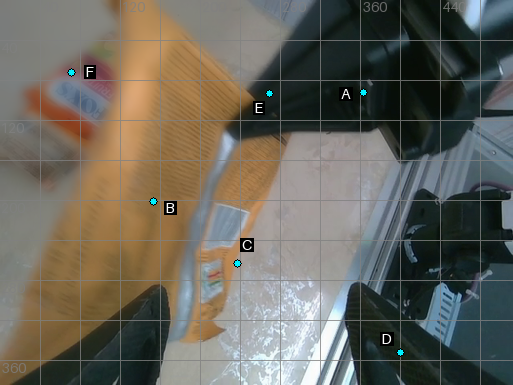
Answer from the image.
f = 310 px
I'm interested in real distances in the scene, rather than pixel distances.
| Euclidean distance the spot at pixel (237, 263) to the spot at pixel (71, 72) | 13 inches. |
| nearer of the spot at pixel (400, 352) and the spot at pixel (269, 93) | The spot at pixel (400, 352). |
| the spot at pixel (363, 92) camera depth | 6 inches. |
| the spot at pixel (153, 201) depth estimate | 5 inches. |
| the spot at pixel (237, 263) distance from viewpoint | 16 inches. |
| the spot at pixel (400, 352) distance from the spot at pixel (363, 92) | 4 inches. |
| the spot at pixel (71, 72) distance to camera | 16 inches. |
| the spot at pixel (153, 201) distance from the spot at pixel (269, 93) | 3 inches. |
